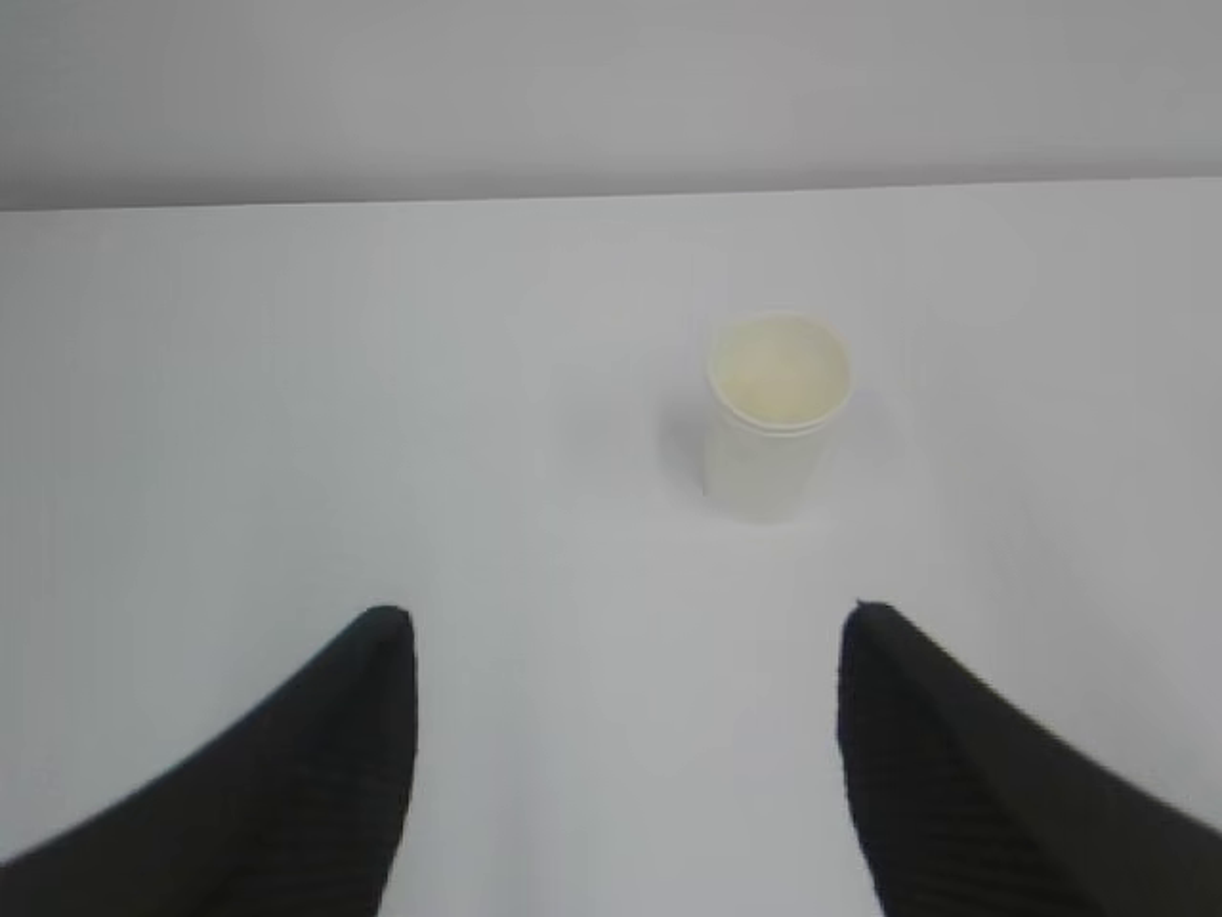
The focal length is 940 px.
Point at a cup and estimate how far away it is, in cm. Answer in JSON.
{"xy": [778, 363], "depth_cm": 47.0}
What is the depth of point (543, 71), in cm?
61.1
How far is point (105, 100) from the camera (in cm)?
60.5
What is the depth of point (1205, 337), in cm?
58.6
